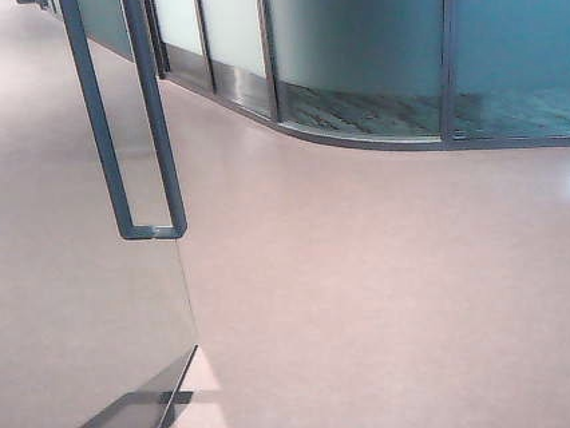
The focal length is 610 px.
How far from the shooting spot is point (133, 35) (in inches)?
45.14

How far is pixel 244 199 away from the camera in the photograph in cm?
236.0

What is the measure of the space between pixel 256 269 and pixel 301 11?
1.364m

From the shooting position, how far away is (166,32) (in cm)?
388.3

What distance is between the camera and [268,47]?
296.5cm

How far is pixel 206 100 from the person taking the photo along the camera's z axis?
3.770 m

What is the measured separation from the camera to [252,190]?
243.6cm

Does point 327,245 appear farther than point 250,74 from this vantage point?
No

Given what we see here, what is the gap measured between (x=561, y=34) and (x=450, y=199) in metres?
0.890

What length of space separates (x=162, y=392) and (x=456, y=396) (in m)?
0.647

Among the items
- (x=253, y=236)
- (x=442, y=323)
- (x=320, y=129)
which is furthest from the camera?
(x=320, y=129)

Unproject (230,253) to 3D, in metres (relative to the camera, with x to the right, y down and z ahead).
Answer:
(-0.174, 0.128, 1.992)

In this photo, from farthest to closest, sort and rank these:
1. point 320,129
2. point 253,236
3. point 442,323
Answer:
point 320,129 > point 253,236 > point 442,323

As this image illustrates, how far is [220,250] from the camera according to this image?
79.47 inches

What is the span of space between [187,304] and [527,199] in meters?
1.249

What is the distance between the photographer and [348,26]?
8.599ft

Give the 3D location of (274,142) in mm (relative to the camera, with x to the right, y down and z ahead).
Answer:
(-46, -344, 2959)

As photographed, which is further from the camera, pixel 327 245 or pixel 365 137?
pixel 365 137

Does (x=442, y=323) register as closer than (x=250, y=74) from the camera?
Yes

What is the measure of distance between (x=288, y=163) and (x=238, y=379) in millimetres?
1409

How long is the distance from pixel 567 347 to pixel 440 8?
5.234ft

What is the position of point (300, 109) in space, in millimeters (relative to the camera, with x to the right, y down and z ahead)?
(77, -510, 2979)

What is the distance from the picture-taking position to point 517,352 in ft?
4.507
